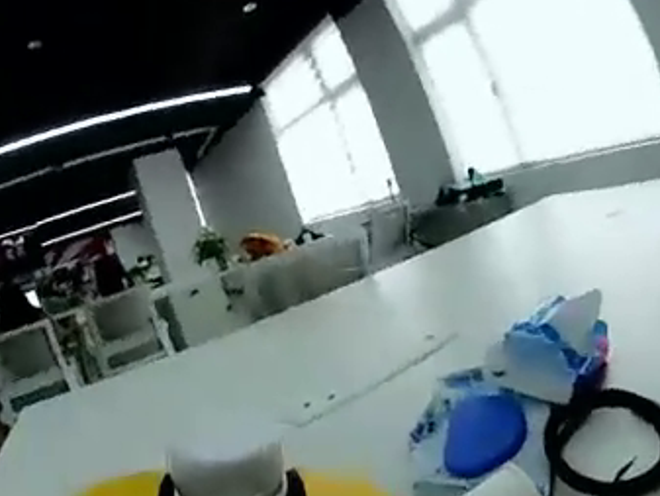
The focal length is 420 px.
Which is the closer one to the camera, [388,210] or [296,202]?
[388,210]

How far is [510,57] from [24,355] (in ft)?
10.435

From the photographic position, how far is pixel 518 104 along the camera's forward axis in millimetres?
2142

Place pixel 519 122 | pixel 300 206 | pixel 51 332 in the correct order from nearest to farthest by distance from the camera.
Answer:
1. pixel 51 332
2. pixel 519 122
3. pixel 300 206

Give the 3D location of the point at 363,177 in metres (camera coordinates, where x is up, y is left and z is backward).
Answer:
(0.589, -0.290, -3.453)

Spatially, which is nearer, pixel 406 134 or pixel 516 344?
pixel 516 344

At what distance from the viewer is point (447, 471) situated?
0.964 ft

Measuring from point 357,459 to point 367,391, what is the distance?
14.9 cm

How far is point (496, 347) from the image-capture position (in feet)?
1.199

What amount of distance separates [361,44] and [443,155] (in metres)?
1.069

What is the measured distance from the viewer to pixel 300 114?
385.7 cm

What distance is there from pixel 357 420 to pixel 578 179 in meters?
2.077

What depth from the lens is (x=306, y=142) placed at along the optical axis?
12.875ft

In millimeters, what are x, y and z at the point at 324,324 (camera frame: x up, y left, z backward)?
(-167, 11, -904)

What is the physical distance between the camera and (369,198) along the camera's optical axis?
11.390 ft

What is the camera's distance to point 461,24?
2.229 metres

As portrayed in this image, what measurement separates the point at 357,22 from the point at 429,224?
1.614m

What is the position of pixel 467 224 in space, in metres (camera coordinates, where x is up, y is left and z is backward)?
(0.147, -0.830, -2.394)

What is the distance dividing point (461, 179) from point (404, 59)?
90.0 cm

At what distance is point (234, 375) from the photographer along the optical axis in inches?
28.18

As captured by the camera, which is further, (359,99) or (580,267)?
(359,99)

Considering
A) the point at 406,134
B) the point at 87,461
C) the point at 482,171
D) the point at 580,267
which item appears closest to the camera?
the point at 87,461

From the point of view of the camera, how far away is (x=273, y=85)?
159.52 inches
